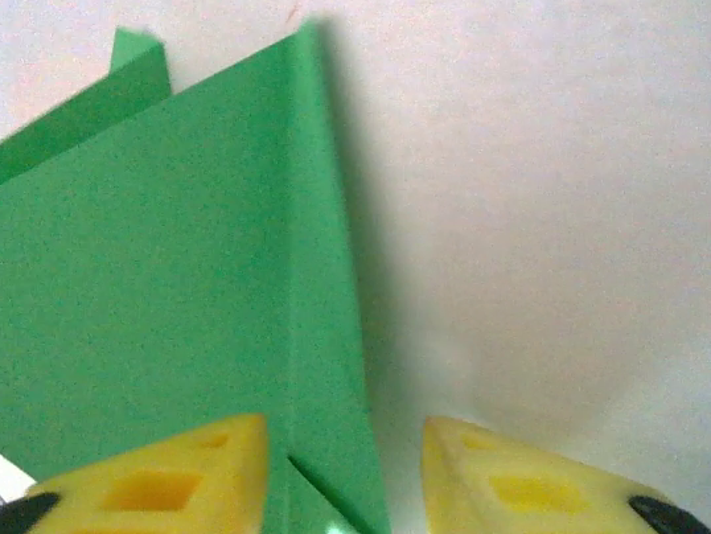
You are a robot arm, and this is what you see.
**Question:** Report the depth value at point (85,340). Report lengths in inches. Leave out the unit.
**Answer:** 5.9

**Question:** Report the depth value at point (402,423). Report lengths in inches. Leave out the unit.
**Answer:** 4.4

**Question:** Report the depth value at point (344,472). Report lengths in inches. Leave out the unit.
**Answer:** 4.5

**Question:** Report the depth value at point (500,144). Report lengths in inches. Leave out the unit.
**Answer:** 3.1

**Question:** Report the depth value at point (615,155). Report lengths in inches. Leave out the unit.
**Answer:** 2.8

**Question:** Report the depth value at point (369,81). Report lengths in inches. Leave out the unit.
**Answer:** 3.5

